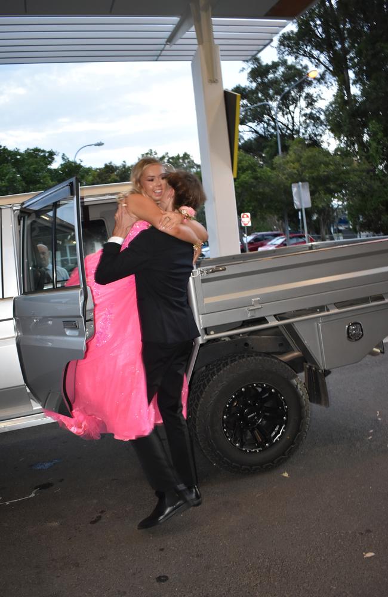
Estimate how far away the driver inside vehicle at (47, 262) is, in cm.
404.7
